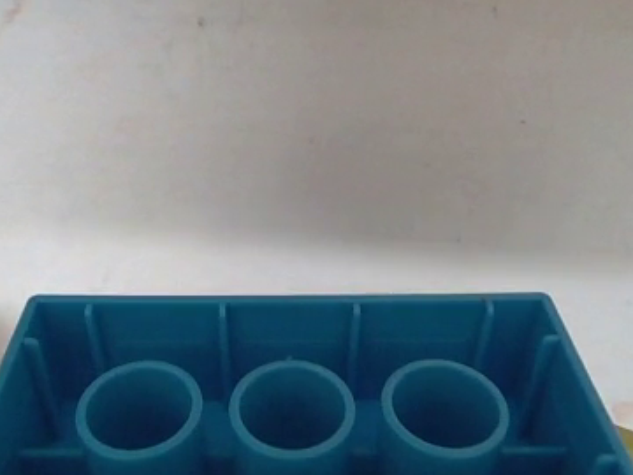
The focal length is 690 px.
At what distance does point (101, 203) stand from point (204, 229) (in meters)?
0.025

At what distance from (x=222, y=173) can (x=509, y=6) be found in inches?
2.84

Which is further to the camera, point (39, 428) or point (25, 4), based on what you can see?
point (25, 4)

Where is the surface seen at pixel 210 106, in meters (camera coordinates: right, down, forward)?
(-0.024, -0.029, 0.153)

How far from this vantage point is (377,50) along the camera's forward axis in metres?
0.150

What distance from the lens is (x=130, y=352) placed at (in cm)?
8.7

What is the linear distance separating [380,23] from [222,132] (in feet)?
0.139

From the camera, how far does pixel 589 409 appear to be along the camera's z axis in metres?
0.078

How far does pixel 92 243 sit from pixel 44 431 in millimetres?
79

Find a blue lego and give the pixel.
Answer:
[294,444]

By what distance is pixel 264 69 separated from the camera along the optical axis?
0.497 ft

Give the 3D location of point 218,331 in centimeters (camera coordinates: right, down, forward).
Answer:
(-1.2, 1.1, 8.5)

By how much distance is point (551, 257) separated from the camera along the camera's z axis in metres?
0.154

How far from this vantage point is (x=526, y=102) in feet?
0.494

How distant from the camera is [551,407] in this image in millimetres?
86

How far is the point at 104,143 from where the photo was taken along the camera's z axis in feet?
0.506

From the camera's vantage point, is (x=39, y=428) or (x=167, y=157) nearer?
(x=39, y=428)

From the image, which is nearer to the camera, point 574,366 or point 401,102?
point 574,366
